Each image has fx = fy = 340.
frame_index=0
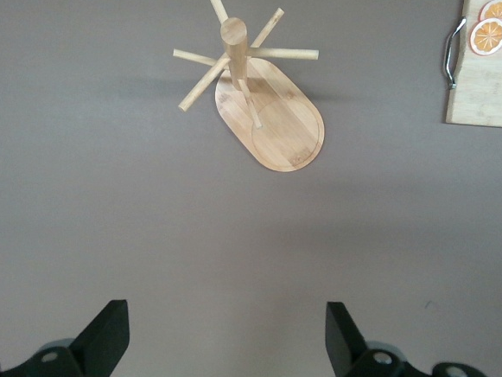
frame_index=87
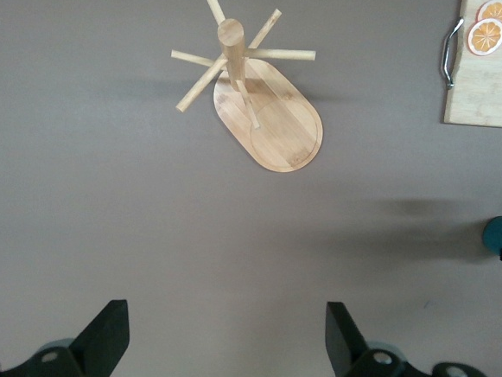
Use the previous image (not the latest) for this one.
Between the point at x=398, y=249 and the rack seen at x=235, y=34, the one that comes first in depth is the rack seen at x=235, y=34.
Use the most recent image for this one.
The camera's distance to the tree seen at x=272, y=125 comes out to 59.9 cm.
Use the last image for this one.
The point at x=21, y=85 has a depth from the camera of 59.0 cm.
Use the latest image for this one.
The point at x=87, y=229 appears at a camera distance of 62.7 cm.
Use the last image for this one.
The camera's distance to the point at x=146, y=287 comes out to 64.5 cm.
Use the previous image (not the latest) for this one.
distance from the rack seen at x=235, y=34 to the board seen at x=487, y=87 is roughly 50.9 cm
